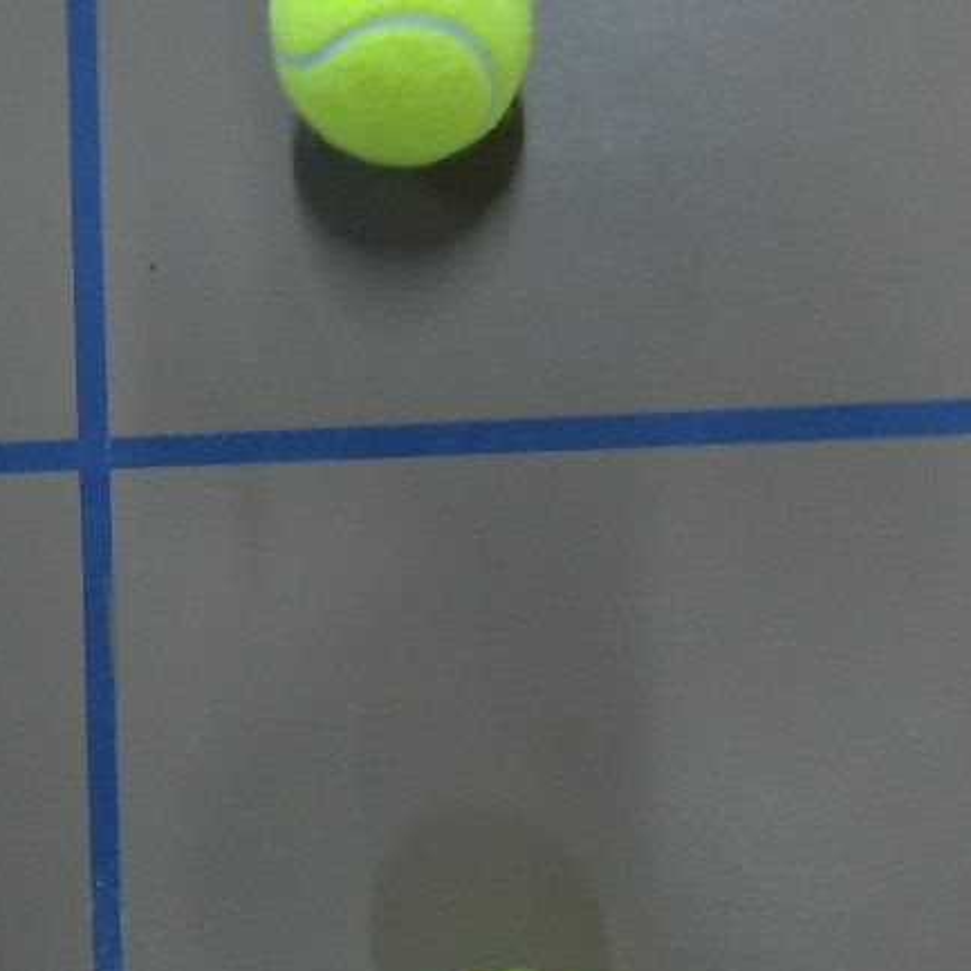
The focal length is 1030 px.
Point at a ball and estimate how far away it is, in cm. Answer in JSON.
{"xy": [400, 84], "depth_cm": 25.4}
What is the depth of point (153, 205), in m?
0.32
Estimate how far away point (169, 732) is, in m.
0.32
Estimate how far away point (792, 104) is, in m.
0.29
